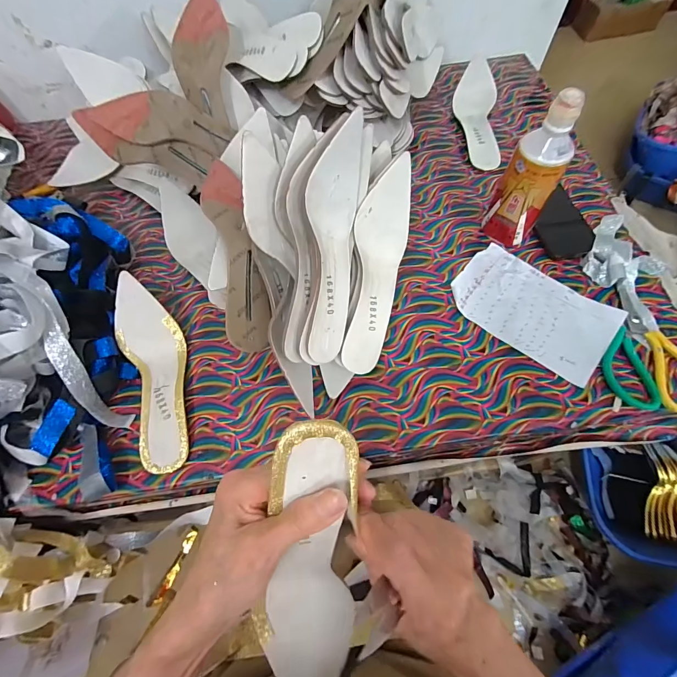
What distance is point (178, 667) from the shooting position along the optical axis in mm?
229

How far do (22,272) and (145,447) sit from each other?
255 mm

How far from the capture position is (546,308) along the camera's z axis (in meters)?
0.499

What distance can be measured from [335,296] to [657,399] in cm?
40.7

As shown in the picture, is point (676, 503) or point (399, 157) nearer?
point (399, 157)

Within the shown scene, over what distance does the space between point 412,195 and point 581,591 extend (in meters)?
1.054

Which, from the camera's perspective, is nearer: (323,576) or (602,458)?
(323,576)

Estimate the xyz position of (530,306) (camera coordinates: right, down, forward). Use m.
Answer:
(0.268, -0.044, 0.500)

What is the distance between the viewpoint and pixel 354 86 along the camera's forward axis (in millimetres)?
513

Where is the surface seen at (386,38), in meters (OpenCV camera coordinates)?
(0.064, -0.406, 0.484)

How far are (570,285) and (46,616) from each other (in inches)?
33.70

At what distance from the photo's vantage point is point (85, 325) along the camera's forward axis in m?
0.452

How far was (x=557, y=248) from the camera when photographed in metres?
0.597

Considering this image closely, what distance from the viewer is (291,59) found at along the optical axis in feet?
1.623

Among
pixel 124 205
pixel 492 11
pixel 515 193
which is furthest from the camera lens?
pixel 492 11

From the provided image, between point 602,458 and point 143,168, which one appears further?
point 602,458

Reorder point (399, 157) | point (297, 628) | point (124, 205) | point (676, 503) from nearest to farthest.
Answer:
point (297, 628), point (399, 157), point (124, 205), point (676, 503)

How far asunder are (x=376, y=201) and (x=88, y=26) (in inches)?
26.53

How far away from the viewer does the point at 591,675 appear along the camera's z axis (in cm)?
69.1

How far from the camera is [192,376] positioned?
1.546ft

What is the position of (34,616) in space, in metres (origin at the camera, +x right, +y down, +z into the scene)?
(-0.401, 0.367, 0.471)

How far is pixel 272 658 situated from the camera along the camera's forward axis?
0.276m

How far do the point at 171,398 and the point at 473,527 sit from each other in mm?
891
